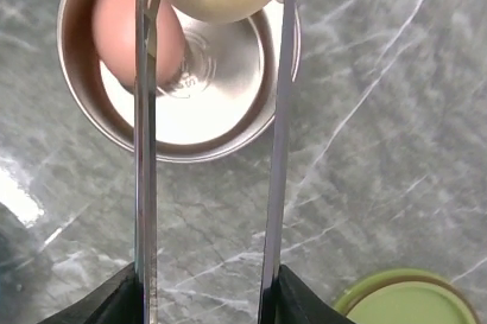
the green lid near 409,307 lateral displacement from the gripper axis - 12.9cm right.
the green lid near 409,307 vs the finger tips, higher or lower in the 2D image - Lower.
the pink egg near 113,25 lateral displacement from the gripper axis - 5.0cm left.
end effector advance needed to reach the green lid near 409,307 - 7.2cm.
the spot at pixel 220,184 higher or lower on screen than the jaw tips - Higher.
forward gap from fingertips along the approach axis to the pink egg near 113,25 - 13.7cm.
